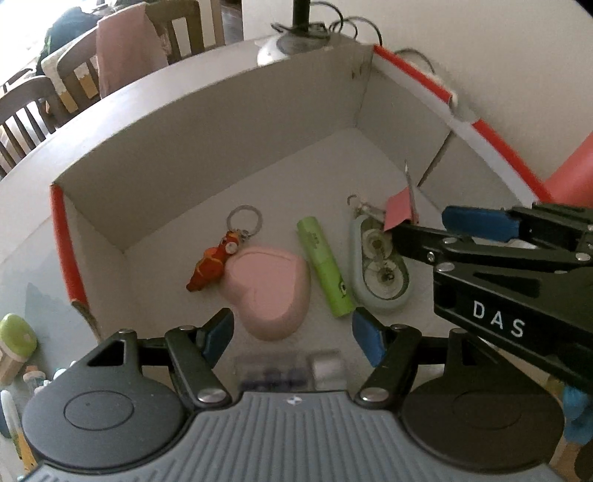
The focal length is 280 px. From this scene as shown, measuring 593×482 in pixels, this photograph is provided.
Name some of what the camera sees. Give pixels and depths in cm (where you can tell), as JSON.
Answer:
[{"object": "grey cardboard box", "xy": [208, 148], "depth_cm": 18.9}, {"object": "pale table", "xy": [30, 260]}]

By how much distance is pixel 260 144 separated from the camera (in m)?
0.221

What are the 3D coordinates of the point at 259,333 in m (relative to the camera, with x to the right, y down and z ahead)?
(-0.024, 0.058, 0.183)

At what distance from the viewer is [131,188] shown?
0.167 meters

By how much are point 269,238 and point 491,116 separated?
428mm

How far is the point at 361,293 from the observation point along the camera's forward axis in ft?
0.629

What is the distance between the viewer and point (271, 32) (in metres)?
0.649

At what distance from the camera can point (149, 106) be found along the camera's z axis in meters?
0.293

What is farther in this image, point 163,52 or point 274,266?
point 163,52

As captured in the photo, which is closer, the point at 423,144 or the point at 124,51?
the point at 423,144

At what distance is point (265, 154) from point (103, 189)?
13.9 centimetres

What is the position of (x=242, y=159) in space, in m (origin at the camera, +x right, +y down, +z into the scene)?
(-0.043, -0.074, 0.222)

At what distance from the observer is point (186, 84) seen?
0.312 m

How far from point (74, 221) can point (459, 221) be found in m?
0.236

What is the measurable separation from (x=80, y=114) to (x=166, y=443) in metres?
0.462

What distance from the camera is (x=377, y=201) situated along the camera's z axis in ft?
0.791

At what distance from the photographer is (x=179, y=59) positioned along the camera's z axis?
0.667 m

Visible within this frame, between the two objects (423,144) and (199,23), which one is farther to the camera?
(199,23)
